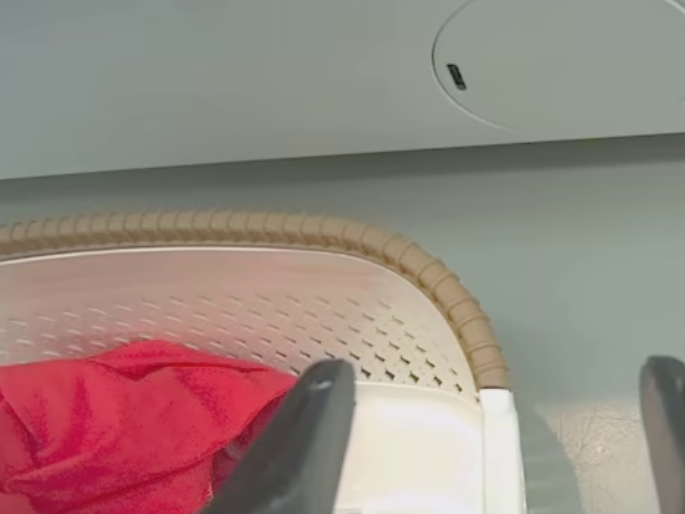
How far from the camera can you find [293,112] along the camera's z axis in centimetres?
37.2

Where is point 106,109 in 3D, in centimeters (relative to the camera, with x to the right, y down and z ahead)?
(-10.8, -6.8, 39.4)

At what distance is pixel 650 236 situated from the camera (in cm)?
34.7

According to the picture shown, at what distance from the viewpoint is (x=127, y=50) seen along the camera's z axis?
34.7cm

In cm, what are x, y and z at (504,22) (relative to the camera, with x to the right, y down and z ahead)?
(6.4, -9.3, 29.5)

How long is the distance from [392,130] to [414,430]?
148 millimetres

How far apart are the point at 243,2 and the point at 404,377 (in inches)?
6.42

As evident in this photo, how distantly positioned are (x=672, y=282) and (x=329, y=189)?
0.20 m

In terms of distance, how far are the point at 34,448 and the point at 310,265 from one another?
0.13 m

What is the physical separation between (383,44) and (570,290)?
14.4 centimetres

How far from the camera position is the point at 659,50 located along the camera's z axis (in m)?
0.29

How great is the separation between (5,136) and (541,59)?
280mm

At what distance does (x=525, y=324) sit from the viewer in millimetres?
355

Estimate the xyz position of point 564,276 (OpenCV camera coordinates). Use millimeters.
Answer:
(111, 8, 359)

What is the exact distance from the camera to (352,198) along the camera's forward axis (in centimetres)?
43.3

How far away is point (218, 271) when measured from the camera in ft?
1.01

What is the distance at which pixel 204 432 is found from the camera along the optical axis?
30.9cm

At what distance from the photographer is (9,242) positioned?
31.1 centimetres
